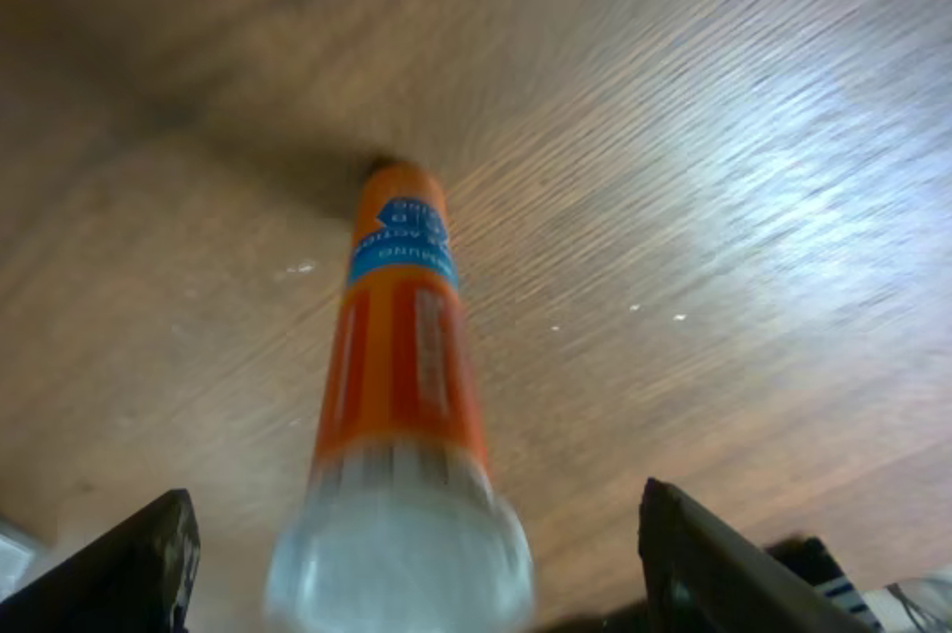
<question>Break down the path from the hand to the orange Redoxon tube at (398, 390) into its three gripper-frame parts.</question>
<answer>Shift 0 centimeters to the right, 2 centimeters up and 1 centimeter forward.</answer>
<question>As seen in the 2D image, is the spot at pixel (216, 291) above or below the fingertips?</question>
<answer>The spot at pixel (216, 291) appears above the fingertips in the 2D image.</answer>
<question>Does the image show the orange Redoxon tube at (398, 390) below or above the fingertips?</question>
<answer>The orange Redoxon tube at (398, 390) appears above the fingertips in the image.</answer>
